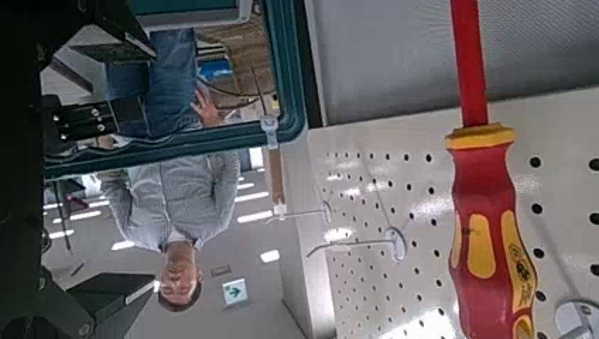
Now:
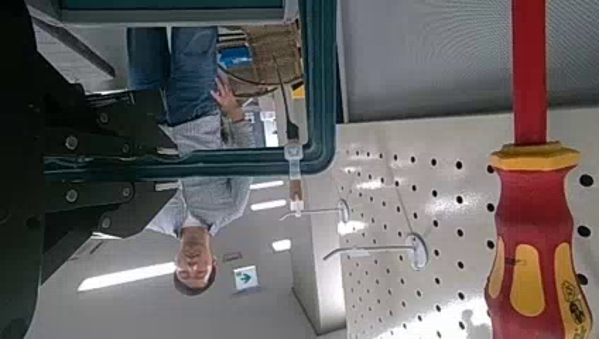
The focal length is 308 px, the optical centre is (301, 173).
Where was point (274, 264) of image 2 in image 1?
[263, 276]
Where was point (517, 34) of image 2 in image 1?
[457, 30]
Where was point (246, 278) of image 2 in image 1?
[235, 292]
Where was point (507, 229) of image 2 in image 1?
[462, 202]
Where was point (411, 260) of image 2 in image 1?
[392, 254]
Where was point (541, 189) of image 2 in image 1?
[486, 164]
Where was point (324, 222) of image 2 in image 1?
[310, 227]
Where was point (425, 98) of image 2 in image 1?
[397, 98]
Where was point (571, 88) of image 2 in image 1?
[520, 82]
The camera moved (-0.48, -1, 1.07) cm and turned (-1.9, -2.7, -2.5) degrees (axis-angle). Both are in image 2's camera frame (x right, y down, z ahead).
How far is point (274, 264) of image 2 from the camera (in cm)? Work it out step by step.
Same point in image 1: (263, 276)
Lens distortion: small
Without the rotation = (263, 276) rotated by (1.9, 2.7, 2.5) degrees = (274, 263)
Shift in y = 263 - 264 = -1 px, too small to triangulate
Depth by eye ≈ 320.2 cm
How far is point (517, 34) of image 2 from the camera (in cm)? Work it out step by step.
Same point in image 1: (457, 30)
Lens distortion: small
Without the rotation = (457, 30) rotated by (1.9, 2.7, 2.5) degrees = (485, 21)
Shift in x = 485 - 517 = -32 px
Pixels from centre = 485 - 301 = 184 px
Depth = (focal length * move right - pixels from centre * move ahead) / shift = (308 * (-0.48) - 184 * 1.07) / (-32) = (-147.84 - 196.88) / (-32) = -344.72 / (-32) = 10.8 cm
